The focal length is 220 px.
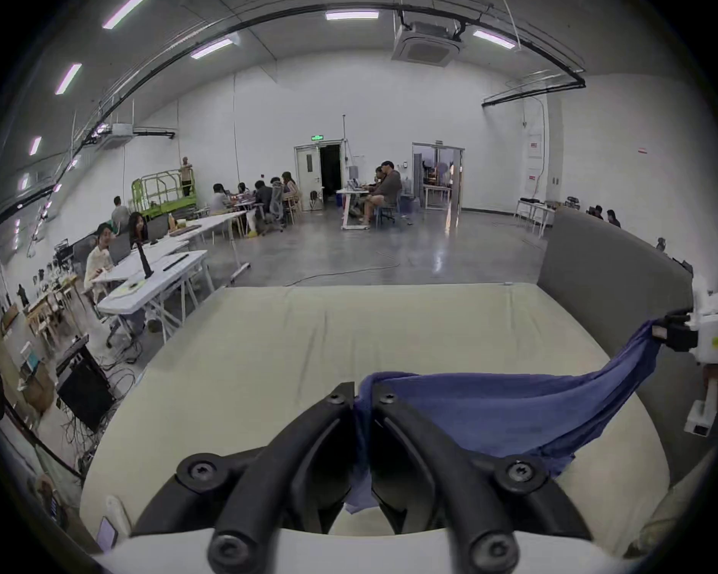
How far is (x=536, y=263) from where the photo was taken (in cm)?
263.5

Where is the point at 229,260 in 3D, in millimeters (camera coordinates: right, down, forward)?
(-1973, -411, 2934)

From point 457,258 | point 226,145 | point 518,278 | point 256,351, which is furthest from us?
point 226,145

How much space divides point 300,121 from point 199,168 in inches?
145.89

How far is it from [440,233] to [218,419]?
418.1 centimetres

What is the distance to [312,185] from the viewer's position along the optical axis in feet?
19.766

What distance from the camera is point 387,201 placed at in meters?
3.607

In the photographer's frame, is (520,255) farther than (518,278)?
Yes

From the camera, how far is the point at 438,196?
20.799 ft

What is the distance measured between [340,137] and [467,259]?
5.093 meters

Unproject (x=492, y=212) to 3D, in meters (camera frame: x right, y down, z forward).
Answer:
(4.585, -2.574, 6.273)

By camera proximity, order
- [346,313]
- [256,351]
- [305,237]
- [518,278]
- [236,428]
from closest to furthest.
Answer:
[236,428]
[256,351]
[346,313]
[518,278]
[305,237]

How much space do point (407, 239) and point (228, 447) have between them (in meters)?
3.557

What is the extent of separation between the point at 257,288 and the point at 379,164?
5.940 meters

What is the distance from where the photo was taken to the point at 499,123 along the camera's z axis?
476.6 cm

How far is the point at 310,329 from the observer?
812mm

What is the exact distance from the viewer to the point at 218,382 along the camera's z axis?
1.865 feet

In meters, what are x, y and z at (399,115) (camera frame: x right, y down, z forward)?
(1.153, -4.969, 4.950)

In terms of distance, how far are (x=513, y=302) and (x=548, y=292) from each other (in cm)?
31.9

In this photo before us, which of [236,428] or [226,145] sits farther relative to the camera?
[226,145]

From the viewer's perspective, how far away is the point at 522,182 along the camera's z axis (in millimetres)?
5598

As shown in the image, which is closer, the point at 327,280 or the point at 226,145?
the point at 327,280

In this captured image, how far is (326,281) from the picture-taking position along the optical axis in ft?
7.330
